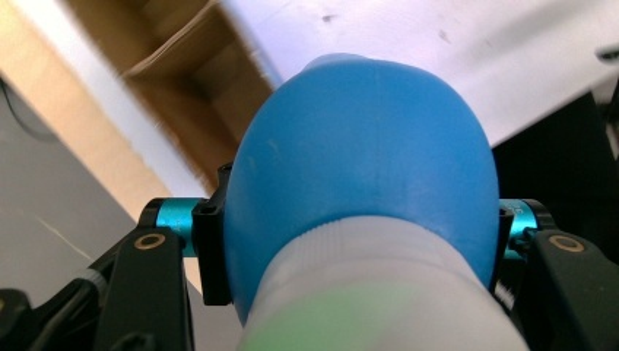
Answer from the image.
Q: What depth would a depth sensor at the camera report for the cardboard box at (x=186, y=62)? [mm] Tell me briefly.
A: Relative to the camera, the cardboard box at (x=186, y=62) sits at a depth of 328 millimetres.
